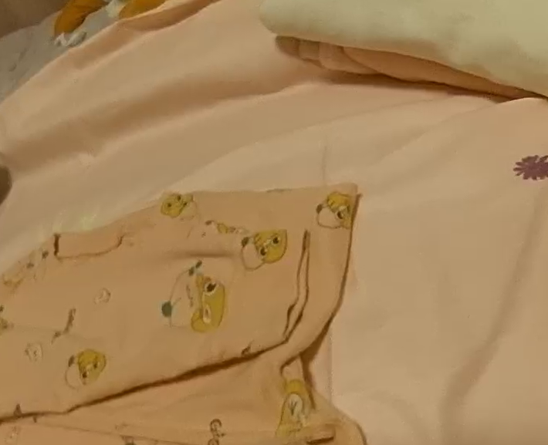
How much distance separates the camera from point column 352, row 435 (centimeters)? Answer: 16.7 centimeters.
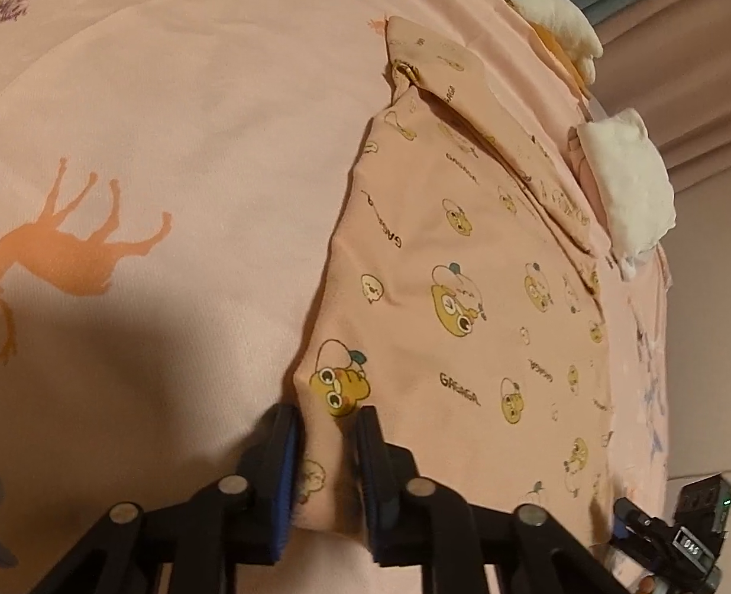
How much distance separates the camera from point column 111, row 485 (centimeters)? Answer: 7.0 centimeters.
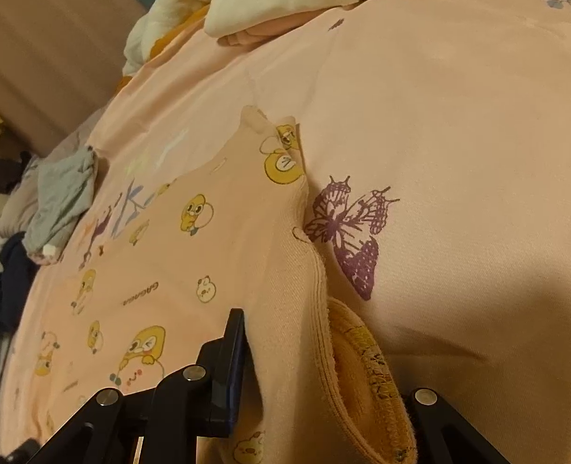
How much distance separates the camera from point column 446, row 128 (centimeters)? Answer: 11.8 centimeters.
